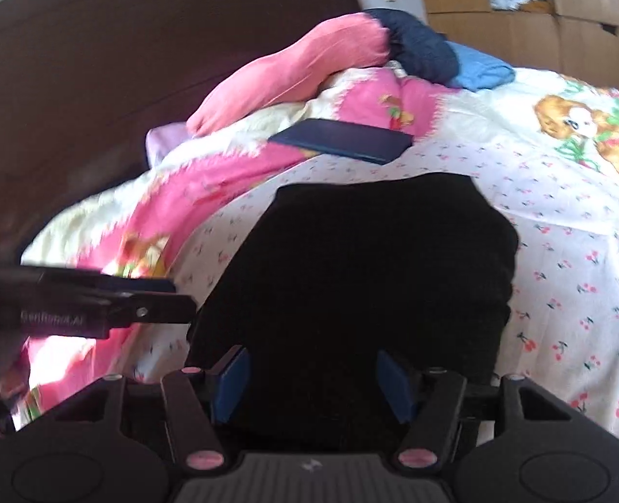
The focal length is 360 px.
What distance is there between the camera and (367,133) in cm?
65.0

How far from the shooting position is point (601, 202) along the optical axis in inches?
11.85

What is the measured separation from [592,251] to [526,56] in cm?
202.9

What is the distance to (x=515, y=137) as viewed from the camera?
0.474 metres

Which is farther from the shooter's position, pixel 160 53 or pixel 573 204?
pixel 160 53

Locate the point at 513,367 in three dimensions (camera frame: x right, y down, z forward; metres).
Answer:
(0.135, 0.075, 0.202)

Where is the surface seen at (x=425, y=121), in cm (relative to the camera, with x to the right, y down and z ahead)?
(21.6, -24.7, 62.6)

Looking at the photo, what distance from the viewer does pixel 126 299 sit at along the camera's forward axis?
0.221 m

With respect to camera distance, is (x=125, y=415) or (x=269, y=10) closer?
(x=125, y=415)

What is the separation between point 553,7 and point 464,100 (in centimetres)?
157.4

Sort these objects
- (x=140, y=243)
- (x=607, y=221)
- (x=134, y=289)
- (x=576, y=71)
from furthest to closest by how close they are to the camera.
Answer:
(x=576, y=71)
(x=140, y=243)
(x=607, y=221)
(x=134, y=289)

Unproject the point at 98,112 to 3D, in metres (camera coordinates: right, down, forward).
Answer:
(-0.446, -0.301, 0.631)

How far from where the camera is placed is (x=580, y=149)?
1.526 ft

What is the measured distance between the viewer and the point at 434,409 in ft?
0.231

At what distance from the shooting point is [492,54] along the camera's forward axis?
1.739 meters

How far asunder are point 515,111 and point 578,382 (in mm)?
627

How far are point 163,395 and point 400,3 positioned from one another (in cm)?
218.1

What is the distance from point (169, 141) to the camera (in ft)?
2.348

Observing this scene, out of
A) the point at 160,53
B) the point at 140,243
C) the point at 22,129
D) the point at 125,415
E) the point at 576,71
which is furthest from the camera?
the point at 576,71

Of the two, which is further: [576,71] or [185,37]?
[576,71]

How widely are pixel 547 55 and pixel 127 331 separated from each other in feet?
7.516

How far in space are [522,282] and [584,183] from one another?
0.207 meters

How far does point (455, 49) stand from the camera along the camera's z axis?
2.596 ft
